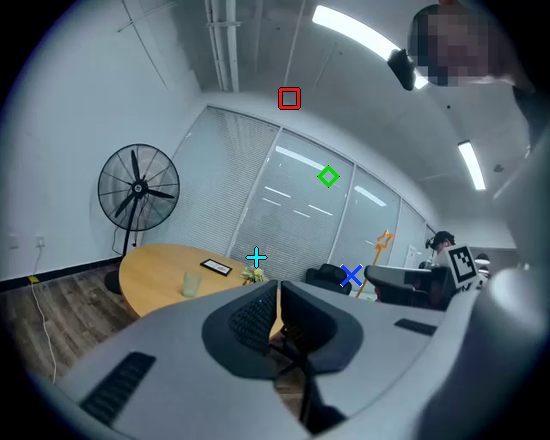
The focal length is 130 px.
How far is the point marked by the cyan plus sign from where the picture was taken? The point marked by the cyan plus sign sits about 132 cm away.
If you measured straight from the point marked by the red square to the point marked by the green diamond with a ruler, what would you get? They're about 132 cm apart.
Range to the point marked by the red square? The depth is 149 cm.
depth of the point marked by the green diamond Estimated at 150 cm.
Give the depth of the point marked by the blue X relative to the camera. It's about 145 cm away.
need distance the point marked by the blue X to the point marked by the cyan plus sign 121 cm
